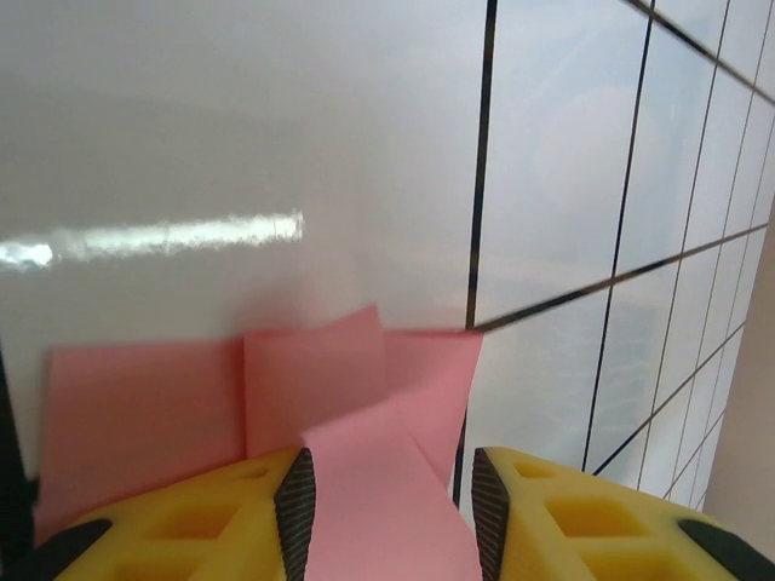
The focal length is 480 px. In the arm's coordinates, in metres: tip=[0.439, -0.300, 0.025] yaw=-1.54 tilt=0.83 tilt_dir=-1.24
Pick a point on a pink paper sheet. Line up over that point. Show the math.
Pink paper sheet: pixel (389, 523)
Where the gripper would land: (350, 443)
Gap right in the picture ≈ 0.012 m
Gap up in the picture ≈ -0.026 m
Picture right, in the arm's axes = (cos(yaw), sin(yaw)) = (cos(-1.54), sin(-1.54)) = (0.031, -1.000)
Picture up, in the arm's axes = (-sin(yaw), cos(yaw)) = (1.000, 0.031)
Move = gap right · picture right + gap up · picture up = 0.012 · (0.031, -1.000) + (-0.026) · (1.000, 0.031) = (-0.026, -0.013) m
Target = tip + move = (0.439, -0.300) + (-0.026, -0.013) = (0.413, -0.313) m
Distance to move = √((-0.026)² + (-0.013)²) = 0.029 m
Lined up already (within 0.02 m)? 0.029 ≥ 0.02, so no
